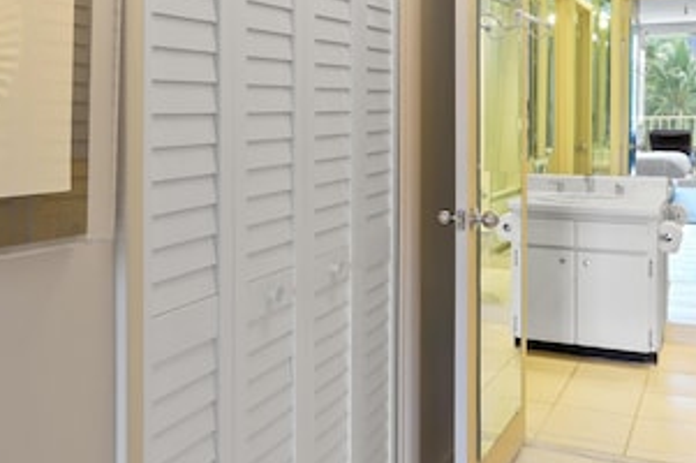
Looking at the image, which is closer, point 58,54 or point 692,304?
point 58,54

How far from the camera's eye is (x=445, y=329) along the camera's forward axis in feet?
9.80

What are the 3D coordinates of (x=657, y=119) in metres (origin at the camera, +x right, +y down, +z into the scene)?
(2.69, -0.98, 7.19)

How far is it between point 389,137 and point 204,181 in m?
0.94

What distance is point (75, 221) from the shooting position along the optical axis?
1274mm

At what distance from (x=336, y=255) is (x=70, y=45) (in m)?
1.10

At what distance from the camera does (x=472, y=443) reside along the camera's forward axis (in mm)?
2558

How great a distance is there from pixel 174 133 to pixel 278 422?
77cm

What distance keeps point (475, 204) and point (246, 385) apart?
0.99 m

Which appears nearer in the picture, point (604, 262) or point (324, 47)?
point (324, 47)

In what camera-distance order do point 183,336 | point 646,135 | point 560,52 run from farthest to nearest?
point 646,135 → point 560,52 → point 183,336

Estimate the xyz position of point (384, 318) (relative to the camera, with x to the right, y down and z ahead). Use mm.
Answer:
(110, 250, 2525)

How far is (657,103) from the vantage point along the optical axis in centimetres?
714

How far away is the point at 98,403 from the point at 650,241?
10.6 feet

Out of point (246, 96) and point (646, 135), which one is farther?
point (646, 135)

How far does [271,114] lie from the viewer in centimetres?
184

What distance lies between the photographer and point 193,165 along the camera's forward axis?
1.58 meters

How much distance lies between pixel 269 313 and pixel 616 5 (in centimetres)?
481

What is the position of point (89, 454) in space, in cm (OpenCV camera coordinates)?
(-41, 35, 138)

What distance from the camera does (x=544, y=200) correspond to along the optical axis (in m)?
4.27

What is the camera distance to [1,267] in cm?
118

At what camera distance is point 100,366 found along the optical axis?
4.55ft

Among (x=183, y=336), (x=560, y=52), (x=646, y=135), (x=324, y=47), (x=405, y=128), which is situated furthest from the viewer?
(x=646, y=135)
